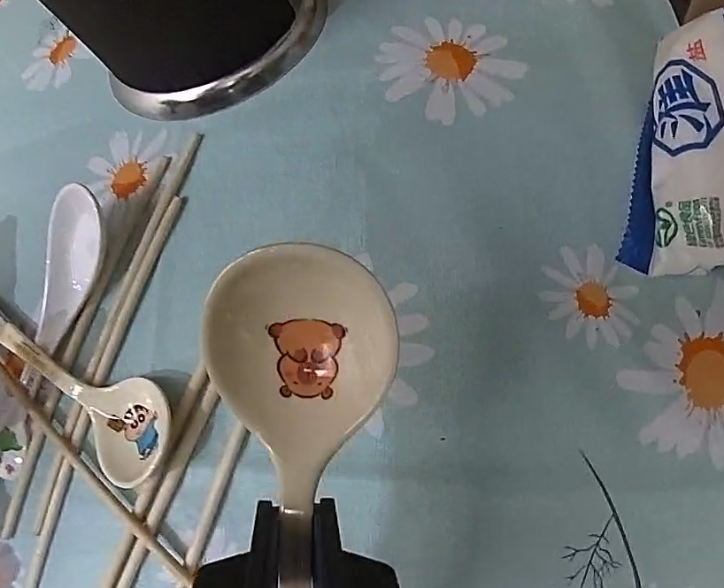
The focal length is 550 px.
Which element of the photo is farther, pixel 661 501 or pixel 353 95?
pixel 353 95

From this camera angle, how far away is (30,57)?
0.932 ft

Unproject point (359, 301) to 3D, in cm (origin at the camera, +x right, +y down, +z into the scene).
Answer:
(0.0, 0.2, 11.8)

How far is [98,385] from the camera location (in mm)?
205

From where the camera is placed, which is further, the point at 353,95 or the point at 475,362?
the point at 353,95

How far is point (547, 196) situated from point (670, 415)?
9.0 cm

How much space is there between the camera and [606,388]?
17.3 centimetres

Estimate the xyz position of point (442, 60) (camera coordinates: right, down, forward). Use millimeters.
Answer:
(37, -102, 221)

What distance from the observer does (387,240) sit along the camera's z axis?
20.2cm

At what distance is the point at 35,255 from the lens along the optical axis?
0.23 meters

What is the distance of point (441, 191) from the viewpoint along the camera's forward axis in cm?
20.4

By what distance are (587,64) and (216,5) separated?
154 mm

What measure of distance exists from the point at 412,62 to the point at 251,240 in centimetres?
10.5

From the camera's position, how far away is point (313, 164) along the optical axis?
21.7cm

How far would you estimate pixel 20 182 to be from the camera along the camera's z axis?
0.25 meters

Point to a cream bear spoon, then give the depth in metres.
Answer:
[302,339], 0.120 metres

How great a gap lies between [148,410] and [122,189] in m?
0.11

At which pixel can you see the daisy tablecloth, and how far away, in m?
[474, 171], 0.204 m

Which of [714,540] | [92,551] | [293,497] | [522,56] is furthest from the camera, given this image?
[522,56]
